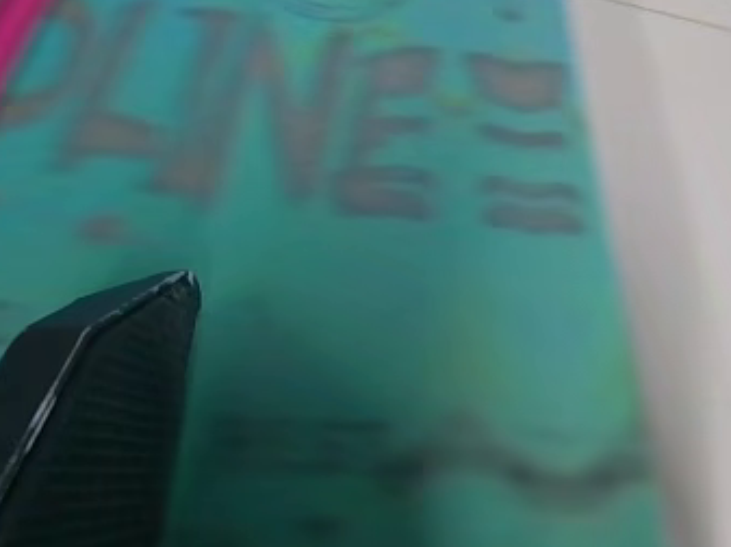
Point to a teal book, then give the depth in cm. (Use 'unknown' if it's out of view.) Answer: [361, 235], 12.1 centimeters
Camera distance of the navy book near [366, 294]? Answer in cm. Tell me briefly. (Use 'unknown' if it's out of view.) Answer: unknown
